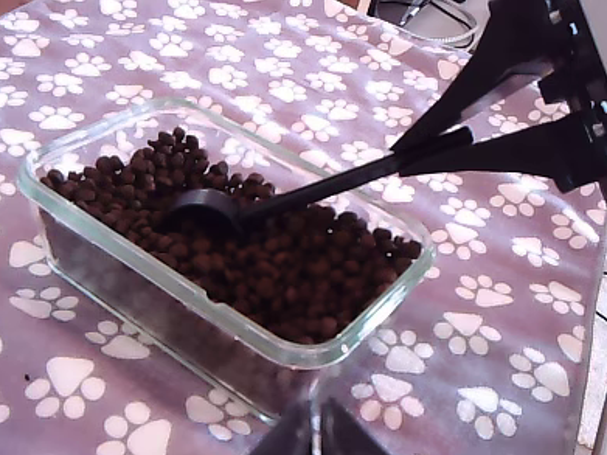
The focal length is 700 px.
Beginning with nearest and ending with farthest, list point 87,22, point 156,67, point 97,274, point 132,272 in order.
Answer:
point 132,272 → point 97,274 → point 156,67 → point 87,22

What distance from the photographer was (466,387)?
35.0cm

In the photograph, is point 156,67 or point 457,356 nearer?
point 457,356

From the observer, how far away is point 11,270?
36.4 cm

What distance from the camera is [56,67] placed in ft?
1.759

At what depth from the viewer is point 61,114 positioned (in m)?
0.488

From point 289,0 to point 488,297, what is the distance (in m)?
0.412

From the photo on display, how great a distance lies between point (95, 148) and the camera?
1.223 ft

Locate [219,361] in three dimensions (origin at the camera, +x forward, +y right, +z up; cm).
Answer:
(30.9, -3.7, -5.9)

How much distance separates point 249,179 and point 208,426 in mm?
138

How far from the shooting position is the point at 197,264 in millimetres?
324

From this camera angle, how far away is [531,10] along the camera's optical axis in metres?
0.275

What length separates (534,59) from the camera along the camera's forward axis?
27.6 cm

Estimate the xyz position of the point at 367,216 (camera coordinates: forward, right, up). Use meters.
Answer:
(0.361, 0.033, 0.005)

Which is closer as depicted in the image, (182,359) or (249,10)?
(182,359)

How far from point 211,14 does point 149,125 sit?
0.289m

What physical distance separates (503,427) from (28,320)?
9.21 inches

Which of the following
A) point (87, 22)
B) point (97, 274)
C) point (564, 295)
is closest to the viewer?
point (97, 274)

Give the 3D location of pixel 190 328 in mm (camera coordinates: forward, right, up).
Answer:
(308, -50, -45)

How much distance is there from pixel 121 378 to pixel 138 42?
353 mm

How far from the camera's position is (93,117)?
49.3 centimetres

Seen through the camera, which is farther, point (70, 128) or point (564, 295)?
point (70, 128)

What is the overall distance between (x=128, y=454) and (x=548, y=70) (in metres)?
0.235
